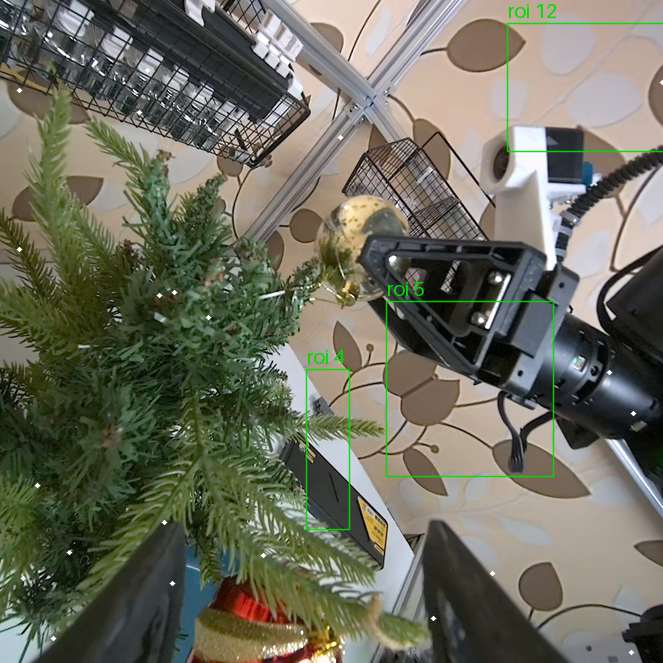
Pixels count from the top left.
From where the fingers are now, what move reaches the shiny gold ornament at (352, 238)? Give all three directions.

Right by 2.7 centimetres, then up by 3.7 centimetres, then forward by 14.7 centimetres

